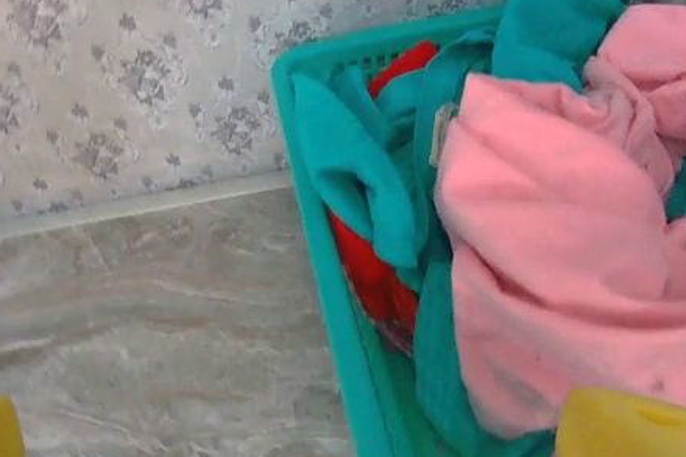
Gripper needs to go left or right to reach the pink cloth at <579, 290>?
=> For the pink cloth at <579, 290>, it's right.
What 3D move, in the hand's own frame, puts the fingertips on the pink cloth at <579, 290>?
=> It's 118 millimetres to the right, 68 millimetres down and 133 millimetres forward in the gripper's frame.
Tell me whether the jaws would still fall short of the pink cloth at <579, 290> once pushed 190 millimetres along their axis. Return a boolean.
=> false
